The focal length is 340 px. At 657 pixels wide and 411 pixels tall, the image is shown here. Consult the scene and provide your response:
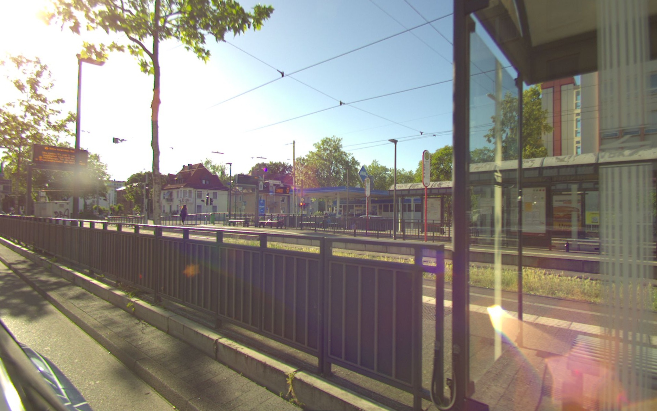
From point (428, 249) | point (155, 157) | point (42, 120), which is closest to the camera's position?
point (155, 157)

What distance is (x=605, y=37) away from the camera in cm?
145

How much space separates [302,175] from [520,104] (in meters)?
66.0

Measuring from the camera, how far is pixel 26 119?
625 inches

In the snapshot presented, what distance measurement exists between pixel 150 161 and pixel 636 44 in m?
5.54

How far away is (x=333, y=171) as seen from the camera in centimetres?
6975

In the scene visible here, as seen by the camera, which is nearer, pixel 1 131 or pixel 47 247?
pixel 47 247

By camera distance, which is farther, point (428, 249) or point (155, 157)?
point (428, 249)

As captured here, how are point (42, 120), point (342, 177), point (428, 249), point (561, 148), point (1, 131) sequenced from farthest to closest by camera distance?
point (342, 177) > point (561, 148) > point (42, 120) > point (1, 131) > point (428, 249)

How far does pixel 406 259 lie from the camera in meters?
11.1

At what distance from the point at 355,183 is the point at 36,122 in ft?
210

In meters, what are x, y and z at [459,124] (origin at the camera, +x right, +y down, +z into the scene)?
(0.73, -0.41, 1.82)

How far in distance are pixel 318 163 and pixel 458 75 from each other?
6680 cm

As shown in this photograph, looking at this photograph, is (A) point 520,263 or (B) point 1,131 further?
(B) point 1,131

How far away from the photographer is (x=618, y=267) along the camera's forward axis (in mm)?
8508

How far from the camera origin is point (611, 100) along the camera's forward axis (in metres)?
1.45

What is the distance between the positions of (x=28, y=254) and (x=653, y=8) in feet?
41.8

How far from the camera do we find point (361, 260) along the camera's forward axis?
37.9 ft

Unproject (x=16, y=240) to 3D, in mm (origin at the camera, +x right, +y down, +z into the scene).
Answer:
(-10875, 1246, 12105)

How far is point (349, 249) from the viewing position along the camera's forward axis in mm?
14163

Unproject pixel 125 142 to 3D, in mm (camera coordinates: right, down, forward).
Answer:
(-11234, -3371, 19342)

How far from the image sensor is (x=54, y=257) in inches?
317

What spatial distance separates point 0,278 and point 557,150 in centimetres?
5013
